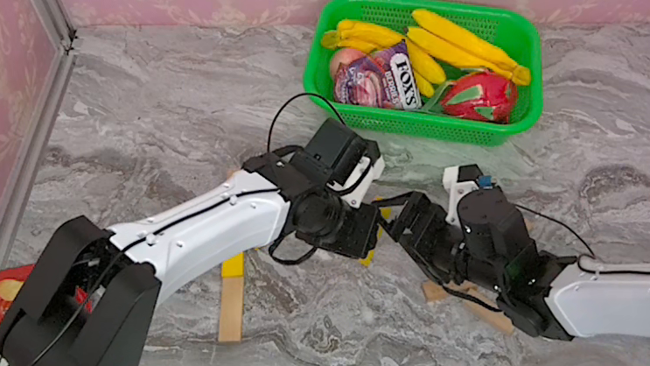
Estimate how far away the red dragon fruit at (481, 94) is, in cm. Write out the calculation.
Endpoints: (445, 87), (517, 102)
Real size: about 11.5 cm
Size in the image = sqrt((517 - 445)^2 + (102 - 87)^2) = 74 px
Focal length: about 650 px
Depth = focal length * real size / size in the image = 650 * 11.5 / 74 = 101.0 cm
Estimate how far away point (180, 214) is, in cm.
54.8
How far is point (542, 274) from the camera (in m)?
0.699
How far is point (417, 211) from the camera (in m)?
0.807
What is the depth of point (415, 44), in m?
1.090
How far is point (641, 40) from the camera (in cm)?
122.0
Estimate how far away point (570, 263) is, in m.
0.679
